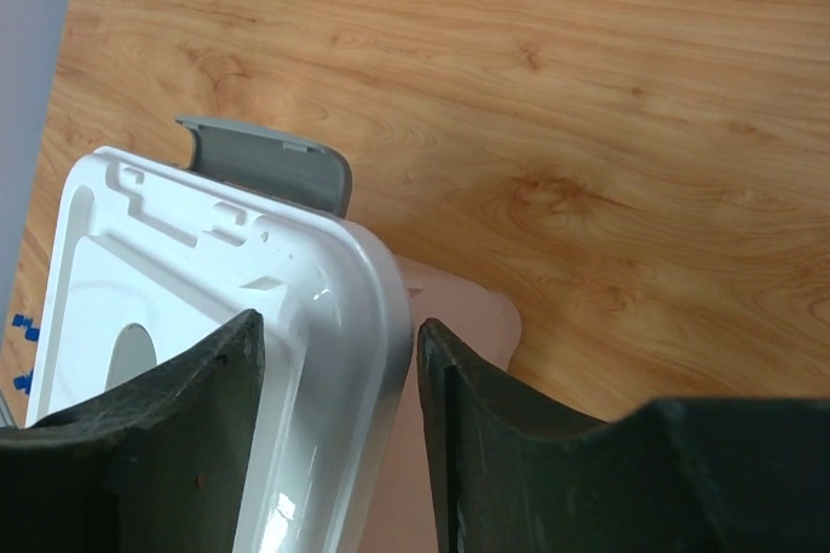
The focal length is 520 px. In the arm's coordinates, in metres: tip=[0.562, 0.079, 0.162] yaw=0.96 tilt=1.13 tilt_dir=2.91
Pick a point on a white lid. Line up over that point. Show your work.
White lid: pixel (182, 251)
Spot straight below the gripper: (339, 322)
Gap right in the image ~ -0.062 m
Gap up in the image ~ 0.025 m
Image right, in the arm's axes = (cos(yaw), sin(yaw)) = (cos(0.96), sin(0.96)) = (0.574, 0.819)
Image up, in the arm's axes = (-sin(yaw), cos(yaw)) = (-0.819, 0.574)
Move = gap right * image right + gap up * image up = -0.062 * (0.574, 0.819) + 0.025 * (-0.819, 0.574) = (-0.056, -0.036) m
Target = tip + move = (0.562, 0.079) + (-0.056, -0.036) = (0.506, 0.043) m
Length of the move = sqrt((-0.056)**2 + (-0.036)**2) = 0.067 m
Lined up before the move (within 0.02 m)? 0.067 >= 0.02, so no
